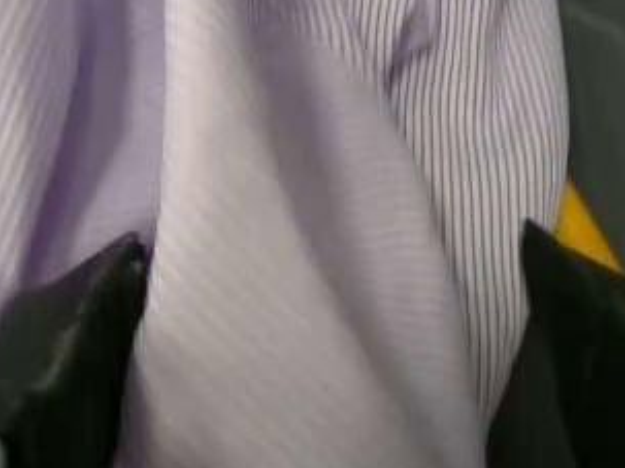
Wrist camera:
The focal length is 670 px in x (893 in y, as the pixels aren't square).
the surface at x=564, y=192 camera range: 17.5 centimetres.
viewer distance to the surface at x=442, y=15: 18.6 centimetres.
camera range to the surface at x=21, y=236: 13.9 centimetres.
